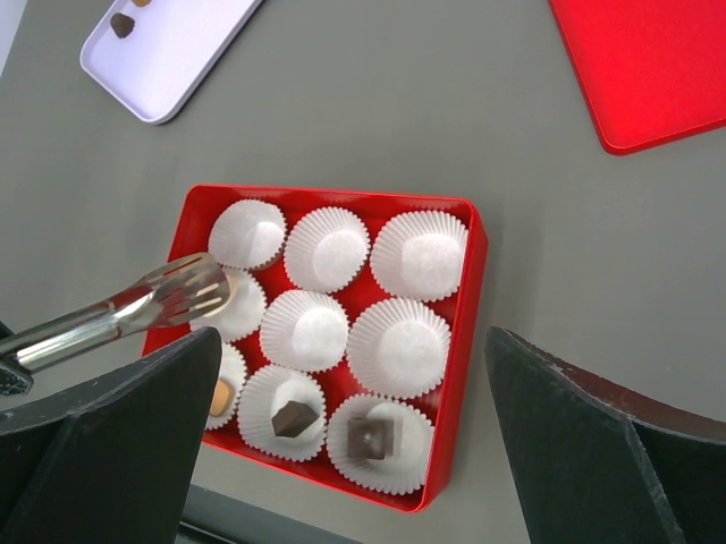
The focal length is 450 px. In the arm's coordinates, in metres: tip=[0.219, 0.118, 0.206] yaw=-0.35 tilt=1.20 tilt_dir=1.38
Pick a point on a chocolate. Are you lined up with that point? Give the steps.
Chocolate: pixel (293, 418)
Where the gripper would land if lowered vertically: (439, 371)
Offset right in the picture ≈ -0.118 m
Offset up in the picture ≈ -0.030 m
Picture right, in the arm's axes = (cos(yaw), sin(yaw)) = (cos(-0.35), sin(-0.35)) = (0.939, -0.343)
Picture up, in the arm's axes = (-sin(yaw), cos(yaw)) = (0.343, 0.939)
Move = offset right × picture right + offset up × picture up = -0.118 × (0.939, -0.343) + (-0.030) × (0.343, 0.939) = (-0.121, 0.012) m
New position = tip + move = (0.219, 0.118) + (-0.121, 0.012) = (0.098, 0.130) m
Distance to move = √((-0.121)² + 0.012²) = 0.122 m
Lined up (within 0.02 m)? 0.122 ≥ 0.02, so no
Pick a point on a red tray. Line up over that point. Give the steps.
Red tray: pixel (208, 201)
Where the gripper would land if lowered vertically: (439, 371)
Offset right in the picture ≈ -0.200 m
Offset up in the picture ≈ 0.153 m
Picture right, in the arm's axes = (cos(yaw), sin(yaw)) = (cos(-0.35), sin(-0.35)) = (0.939, -0.343)
Picture up, in the arm's axes = (-sin(yaw), cos(yaw)) = (0.343, 0.939)
Move = offset right × picture right + offset up × picture up = -0.200 × (0.939, -0.343) + 0.153 × (0.343, 0.939) = (-0.135, 0.212) m
New position = tip + move = (0.219, 0.118) + (-0.135, 0.212) = (0.084, 0.330) m
Distance to move = √((-0.135)² + 0.212²) = 0.251 m
Lined up before moving (within 0.02 m)? 0.251 ≥ 0.02, so no
